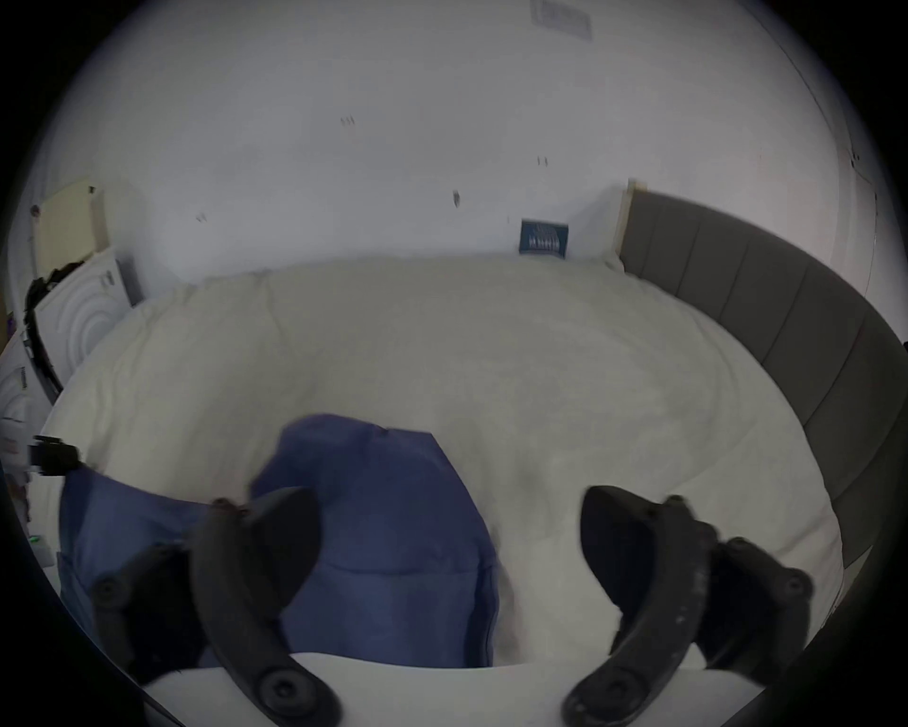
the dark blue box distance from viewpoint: 83.6 cm
